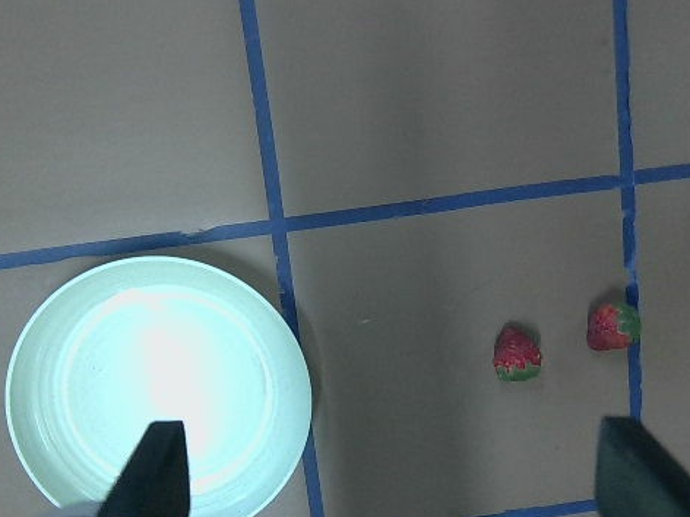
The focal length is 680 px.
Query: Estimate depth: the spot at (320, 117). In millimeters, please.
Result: 448 millimetres.
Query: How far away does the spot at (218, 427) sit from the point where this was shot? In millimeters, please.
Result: 470 millimetres.
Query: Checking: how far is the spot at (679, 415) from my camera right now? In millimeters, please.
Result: 499 millimetres.
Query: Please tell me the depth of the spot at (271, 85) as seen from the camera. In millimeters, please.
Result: 443 millimetres.
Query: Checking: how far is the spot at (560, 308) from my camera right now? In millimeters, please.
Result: 480 millimetres.
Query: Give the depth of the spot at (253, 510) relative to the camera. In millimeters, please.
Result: 460 millimetres.
